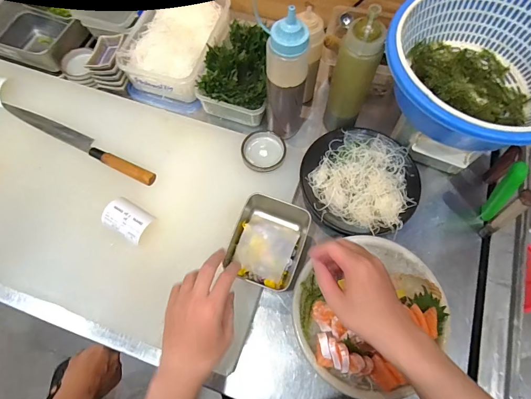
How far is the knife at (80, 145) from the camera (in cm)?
63.0
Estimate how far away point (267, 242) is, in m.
0.50
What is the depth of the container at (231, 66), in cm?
67.8
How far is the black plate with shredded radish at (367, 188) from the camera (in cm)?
61.7
